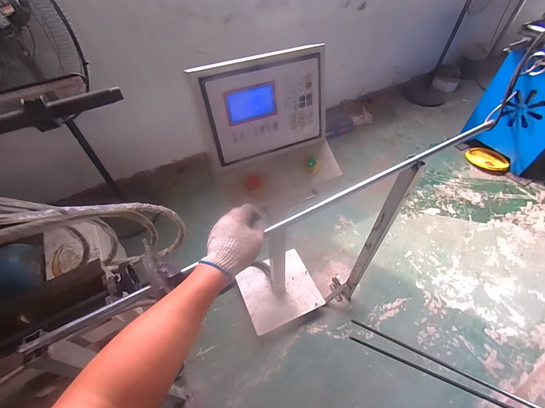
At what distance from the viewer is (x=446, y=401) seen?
118.9cm

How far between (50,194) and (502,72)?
3224mm

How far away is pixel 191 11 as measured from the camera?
60.71 inches

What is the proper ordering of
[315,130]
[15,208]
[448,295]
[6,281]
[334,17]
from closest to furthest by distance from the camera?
[315,130]
[15,208]
[6,281]
[448,295]
[334,17]

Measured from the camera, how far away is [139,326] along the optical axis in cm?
34.9

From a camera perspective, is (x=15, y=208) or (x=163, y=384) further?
(x=15, y=208)

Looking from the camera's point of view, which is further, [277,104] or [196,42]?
[196,42]

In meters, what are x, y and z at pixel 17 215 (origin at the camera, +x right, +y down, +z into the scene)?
(-0.720, 0.032, 0.758)

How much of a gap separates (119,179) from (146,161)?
21.5 cm

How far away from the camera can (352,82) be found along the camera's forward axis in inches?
102.93

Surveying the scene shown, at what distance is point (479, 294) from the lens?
152.6 cm

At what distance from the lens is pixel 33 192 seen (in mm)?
1655

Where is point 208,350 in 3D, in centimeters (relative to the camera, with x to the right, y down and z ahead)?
(-31.9, 73.2, 134.6)

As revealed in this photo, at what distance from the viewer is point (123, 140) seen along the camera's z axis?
5.719 ft

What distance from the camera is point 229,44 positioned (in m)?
1.773

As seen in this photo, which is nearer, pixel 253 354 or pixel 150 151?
pixel 253 354

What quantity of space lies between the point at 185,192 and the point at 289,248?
101.2 cm

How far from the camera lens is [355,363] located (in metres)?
1.307

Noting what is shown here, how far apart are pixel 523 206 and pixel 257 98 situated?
2.252 meters

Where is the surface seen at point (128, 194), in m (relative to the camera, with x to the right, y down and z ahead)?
(-1.030, -0.066, 1.929)

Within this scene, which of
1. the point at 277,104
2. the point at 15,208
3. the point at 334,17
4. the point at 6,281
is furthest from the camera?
the point at 334,17

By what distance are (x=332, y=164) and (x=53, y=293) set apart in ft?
3.637

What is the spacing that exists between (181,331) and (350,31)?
2521mm
